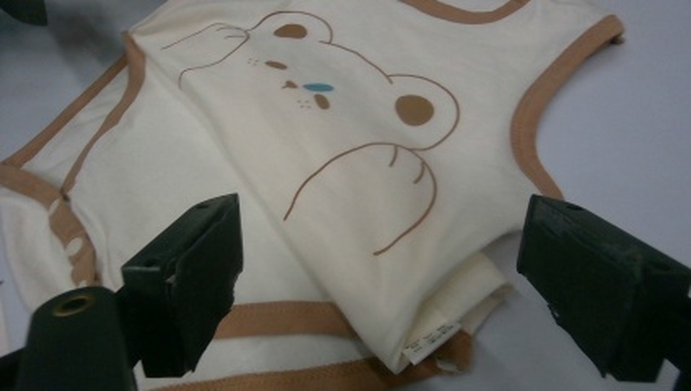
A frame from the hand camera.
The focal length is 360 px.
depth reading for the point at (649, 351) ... 64 mm.
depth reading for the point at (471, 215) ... 149 mm.
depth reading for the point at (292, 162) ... 177 mm.
